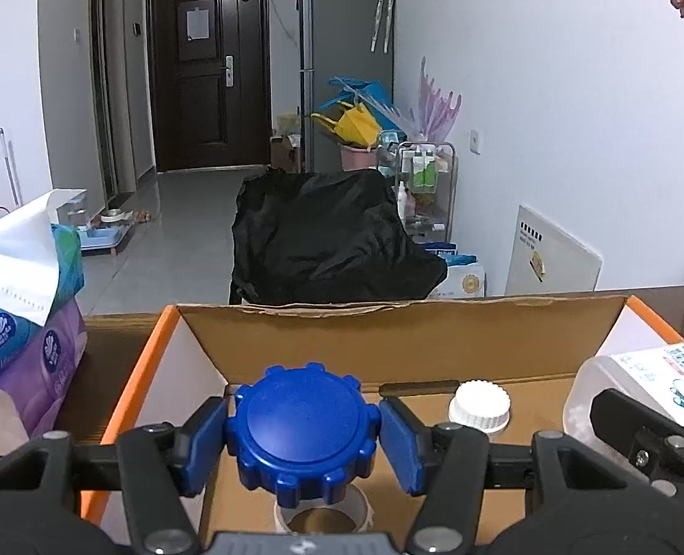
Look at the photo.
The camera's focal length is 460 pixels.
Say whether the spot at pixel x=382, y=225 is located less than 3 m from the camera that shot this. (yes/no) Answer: Yes.
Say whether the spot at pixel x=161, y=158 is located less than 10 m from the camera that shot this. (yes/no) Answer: Yes.
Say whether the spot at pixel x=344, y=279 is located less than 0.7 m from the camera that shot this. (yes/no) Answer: No.
